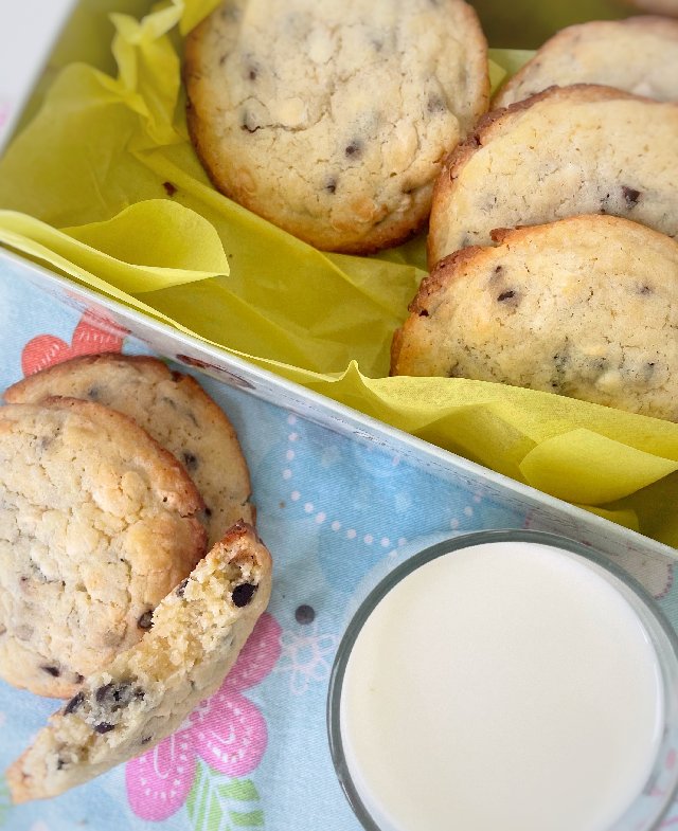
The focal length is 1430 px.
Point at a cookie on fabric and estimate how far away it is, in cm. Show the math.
Location: (153, 672)
Edges: (23, 801), (269, 554)
Apparent size = √((269 − 23)² + (801 − 554)²) = 349 px
Actual size ≈ 7.4 cm
Distance = focal length × actual size ÷ apparent size = 1430 × 7.4 ÷ 349 = 30.3 cm
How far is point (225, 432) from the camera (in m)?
0.342
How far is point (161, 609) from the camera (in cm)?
30.2
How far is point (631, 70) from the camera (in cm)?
33.3
